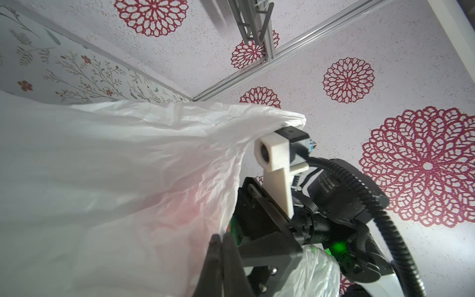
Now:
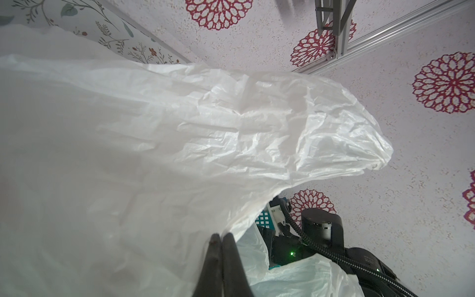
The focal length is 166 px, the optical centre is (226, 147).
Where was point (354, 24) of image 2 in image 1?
[277, 34]
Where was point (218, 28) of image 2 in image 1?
[157, 35]
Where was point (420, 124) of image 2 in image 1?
[330, 113]
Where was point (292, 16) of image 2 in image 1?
[225, 26]
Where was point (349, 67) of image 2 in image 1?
[279, 69]
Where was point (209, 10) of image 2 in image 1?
[144, 18]
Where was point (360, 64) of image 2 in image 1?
[287, 67]
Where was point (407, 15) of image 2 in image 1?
[313, 29]
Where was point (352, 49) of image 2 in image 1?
[279, 54]
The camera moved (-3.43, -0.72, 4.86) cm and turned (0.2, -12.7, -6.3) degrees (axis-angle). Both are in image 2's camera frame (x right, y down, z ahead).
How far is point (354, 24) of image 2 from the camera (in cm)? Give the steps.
Same point in image 1: (277, 34)
Lens distortion: small, but non-square pixels can throw off triangulation
Depth by eye ≈ 53.3 cm
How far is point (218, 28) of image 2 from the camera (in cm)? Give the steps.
Same point in image 1: (157, 35)
Lens distortion: small, but non-square pixels can throw off triangulation
Depth by eye ≈ 44.8 cm
